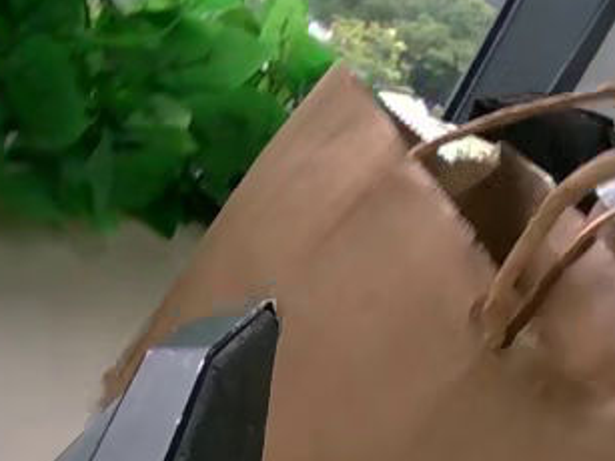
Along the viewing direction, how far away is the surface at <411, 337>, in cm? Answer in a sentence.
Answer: The surface at <411, 337> appears at a camera distance of 19 cm.
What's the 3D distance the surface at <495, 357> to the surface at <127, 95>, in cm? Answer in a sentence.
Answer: distance from the surface at <495, 357> to the surface at <127, 95> is roughly 30 cm
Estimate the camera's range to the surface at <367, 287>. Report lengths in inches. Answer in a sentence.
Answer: The range from the camera to the surface at <367, 287> is 8 in.
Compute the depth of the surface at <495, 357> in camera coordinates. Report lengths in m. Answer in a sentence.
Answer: The distance between the lens and the surface at <495, 357> is 0.17 m.
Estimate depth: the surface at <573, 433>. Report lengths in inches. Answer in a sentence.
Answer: In this image, the depth of the surface at <573, 433> is roughly 6 in.
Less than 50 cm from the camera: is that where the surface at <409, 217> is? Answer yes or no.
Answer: yes
